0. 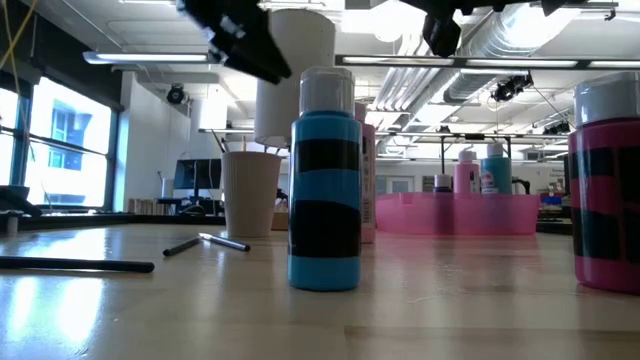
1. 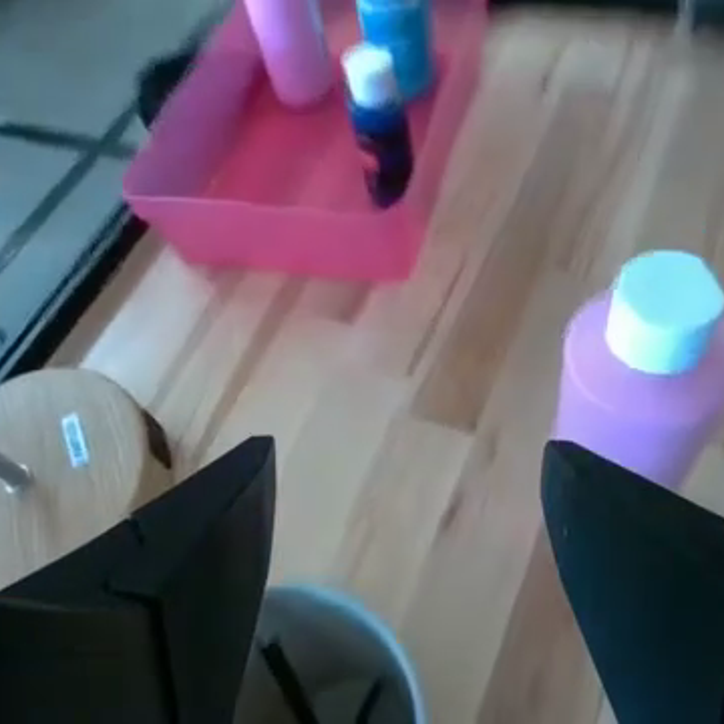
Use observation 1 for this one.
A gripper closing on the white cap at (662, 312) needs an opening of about 3 cm.
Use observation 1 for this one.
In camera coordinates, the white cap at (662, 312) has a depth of 16 cm.
